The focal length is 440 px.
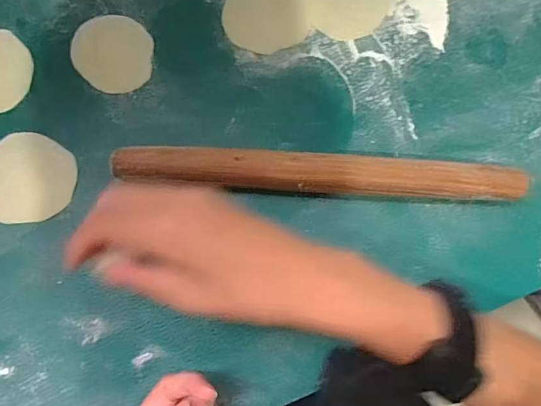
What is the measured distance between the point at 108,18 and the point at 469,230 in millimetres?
308

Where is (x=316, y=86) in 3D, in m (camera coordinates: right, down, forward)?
(0.032, -0.086, 0.338)

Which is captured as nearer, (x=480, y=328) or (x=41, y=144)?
(x=480, y=328)

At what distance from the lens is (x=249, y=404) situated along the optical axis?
296 mm

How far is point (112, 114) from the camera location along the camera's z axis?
31.9 cm

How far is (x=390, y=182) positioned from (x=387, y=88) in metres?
0.082

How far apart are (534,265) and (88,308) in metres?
0.319

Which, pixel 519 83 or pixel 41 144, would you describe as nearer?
pixel 41 144

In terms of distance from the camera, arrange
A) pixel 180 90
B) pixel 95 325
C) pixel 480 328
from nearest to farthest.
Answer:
pixel 480 328
pixel 95 325
pixel 180 90

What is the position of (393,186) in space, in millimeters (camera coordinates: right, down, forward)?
(81, -10, 306)

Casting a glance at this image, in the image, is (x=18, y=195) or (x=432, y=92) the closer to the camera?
(x=18, y=195)

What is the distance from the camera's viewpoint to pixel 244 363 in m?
0.302

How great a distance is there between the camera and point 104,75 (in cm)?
32.0

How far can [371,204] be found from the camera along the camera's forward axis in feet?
1.062

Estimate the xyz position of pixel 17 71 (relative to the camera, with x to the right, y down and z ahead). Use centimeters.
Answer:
(-19.0, -9.8, 31.5)

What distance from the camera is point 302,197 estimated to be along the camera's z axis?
0.314 metres

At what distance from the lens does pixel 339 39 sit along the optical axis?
0.344 m

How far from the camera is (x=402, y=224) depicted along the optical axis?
327 mm

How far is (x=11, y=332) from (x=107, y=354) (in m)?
0.070

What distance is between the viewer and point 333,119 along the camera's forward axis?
1.105 ft

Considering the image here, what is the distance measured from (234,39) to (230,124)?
66mm

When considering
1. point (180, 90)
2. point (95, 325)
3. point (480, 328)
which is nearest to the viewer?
point (480, 328)

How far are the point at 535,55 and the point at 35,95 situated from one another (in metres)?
0.375
